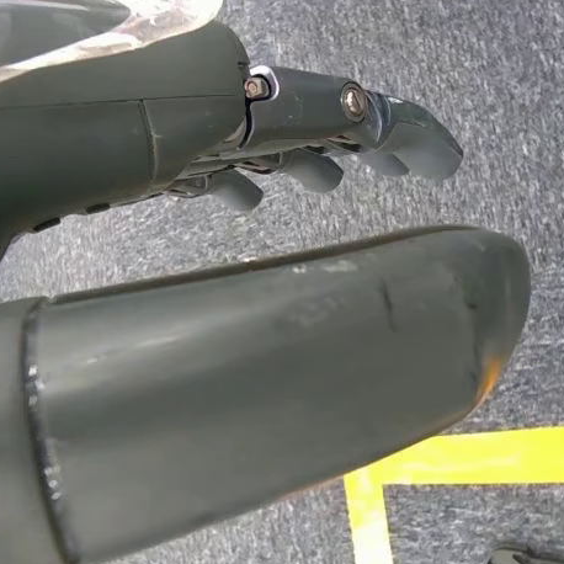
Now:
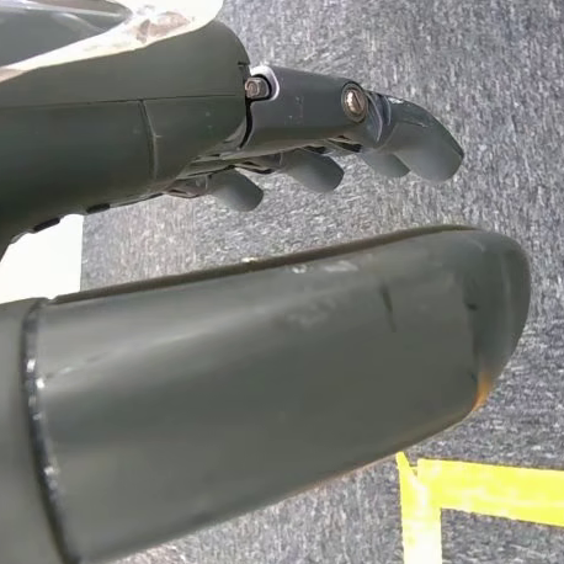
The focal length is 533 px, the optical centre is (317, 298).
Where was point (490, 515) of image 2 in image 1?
[428, 484]
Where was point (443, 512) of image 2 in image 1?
[386, 488]
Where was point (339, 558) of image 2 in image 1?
[290, 550]
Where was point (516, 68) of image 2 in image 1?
[414, 63]
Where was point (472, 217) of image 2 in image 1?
[386, 204]
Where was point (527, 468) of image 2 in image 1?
[458, 434]
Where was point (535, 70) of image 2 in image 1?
[431, 64]
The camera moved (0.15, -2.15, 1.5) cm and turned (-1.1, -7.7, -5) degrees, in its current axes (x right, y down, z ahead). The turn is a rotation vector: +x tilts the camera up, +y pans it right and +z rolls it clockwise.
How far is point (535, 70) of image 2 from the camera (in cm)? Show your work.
In image 1: (431, 64)
Lens distortion: small
With the camera's turn undone = (431, 64) rotated by (1.1, 7.7, 5) degrees = (532, 56)
Disparity in y = 56 - 70 = -14 px
Pixels from centre = 56 - 298 = -242 px
Depth = (focal length * move down - pixels from centre * move ahead) / disparity = (533 * (-2.15) - (-242) * 1.5) / (-14) = (-1145.95 - (-363)) / (-14) = -782.95 / (-14) = 55.9 cm
